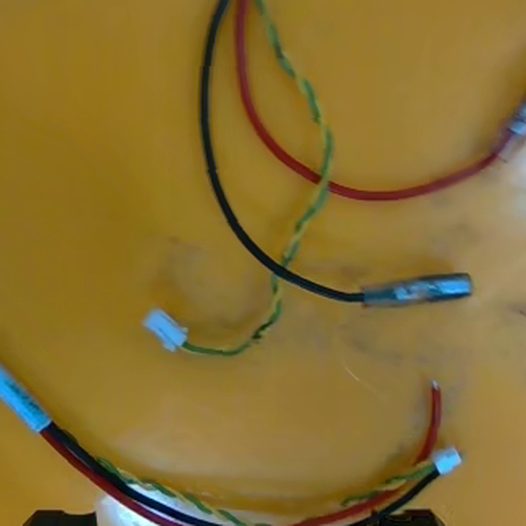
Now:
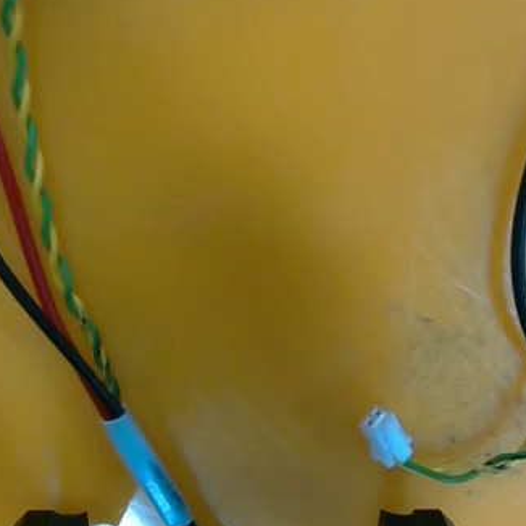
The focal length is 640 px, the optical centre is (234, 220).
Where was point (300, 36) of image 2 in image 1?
[20, 56]
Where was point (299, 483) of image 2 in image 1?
[125, 380]
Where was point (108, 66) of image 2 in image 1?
out of view
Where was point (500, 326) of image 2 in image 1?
[229, 232]
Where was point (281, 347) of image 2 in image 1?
[78, 279]
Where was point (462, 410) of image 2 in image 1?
[223, 300]
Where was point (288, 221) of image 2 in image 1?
[53, 187]
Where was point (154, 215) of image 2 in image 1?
out of view
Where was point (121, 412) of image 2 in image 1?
out of view
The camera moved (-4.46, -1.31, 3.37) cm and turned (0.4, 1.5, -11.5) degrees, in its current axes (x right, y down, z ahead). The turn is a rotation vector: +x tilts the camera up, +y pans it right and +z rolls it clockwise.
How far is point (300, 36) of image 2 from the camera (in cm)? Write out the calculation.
In image 1: (20, 56)
Lens distortion: small
Without the rotation = (20, 56) rotated by (-0.4, -1.5, 11.5) degrees = (39, 18)
Parallax in x = 39 − 300 = -261 px
Pixels from centre = 39 − 234 = -195 px
Depth = (focal length × move right − pixels from centre × move ahead) ÷ parallax = (640 × (-4.46) − (-195) × 3.37) ÷ (-261) = (-2854.4 − (-657.15)) ÷ (-261) = -2197.25 ÷ (-261) = 8.4 cm
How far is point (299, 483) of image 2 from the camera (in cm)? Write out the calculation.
In image 1: (125, 380)
Lens distortion: small
Without the rotation = (125, 380) rotated by (-0.4, -1.5, 11.5) degrees = (77, 359)
Parallax in x = 77 − 299 = -222 px
Pixels from centre = 77 − 234 = -157 px
Depth = (focal length × move right − pixels from centre × move ahead) ÷ parallax = (640 × (-4.46) − (-157) × 3.37) ÷ (-222) = (-2854.4 − (-529.09)) ÷ (-222) = -2325.31 ÷ (-222) = 10.5 cm
